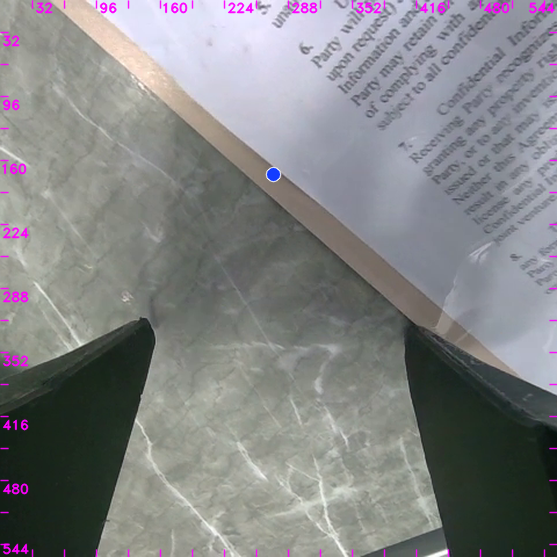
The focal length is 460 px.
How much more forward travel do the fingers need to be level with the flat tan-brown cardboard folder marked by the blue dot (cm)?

Roughly 2.0 cm.

